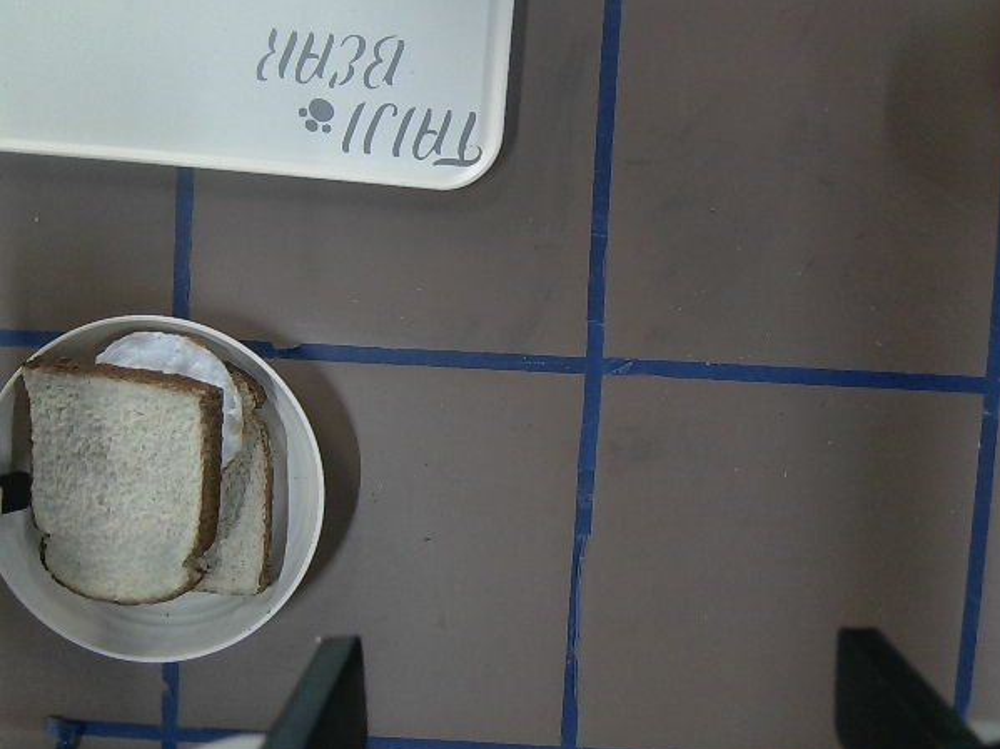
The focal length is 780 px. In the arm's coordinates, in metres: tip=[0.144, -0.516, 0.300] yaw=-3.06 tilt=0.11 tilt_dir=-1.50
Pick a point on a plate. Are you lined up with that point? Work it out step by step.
Plate: pixel (187, 628)
Going straight down, the gripper lands at: (560, 468)
Error right in the picture ≈ -0.224 m
Error up in the picture ≈ -0.089 m
Picture right, in the arm's axes = (cos(yaw), sin(yaw)) = (cos(-3.06), sin(-3.06)) = (-0.997, -0.082)
Picture up, in the arm's axes = (-sin(yaw), cos(yaw)) = (0.082, -0.997)
Move = error right * picture right + error up * picture up = -0.224 * (-0.997, -0.082) + (-0.089) * (0.082, -0.997) = (0.216, 0.107) m
Target = tip + move = (0.144, -0.516) + (0.216, 0.107) = (0.360, -0.409) m
Distance to move = sqrt(0.216^2 + 0.107^2) = 0.241 m
Lined up (within 0.02 m)? 0.241 >= 0.02, so no
